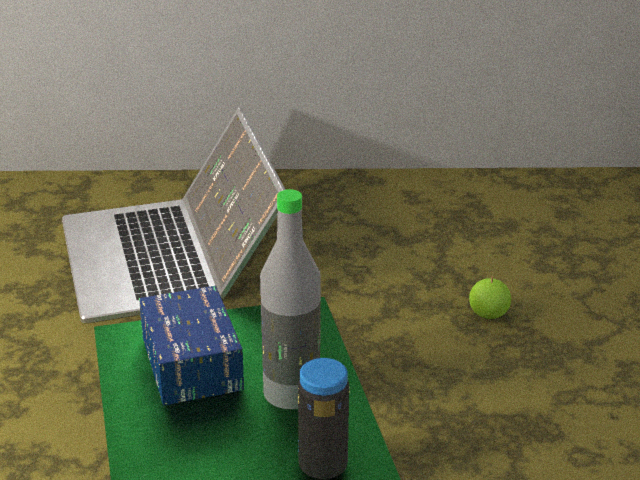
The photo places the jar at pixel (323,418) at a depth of one hundred thirty-four centimetres.
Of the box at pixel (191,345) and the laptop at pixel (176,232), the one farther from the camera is the laptop.
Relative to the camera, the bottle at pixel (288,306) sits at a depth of one hundred forty-two centimetres.
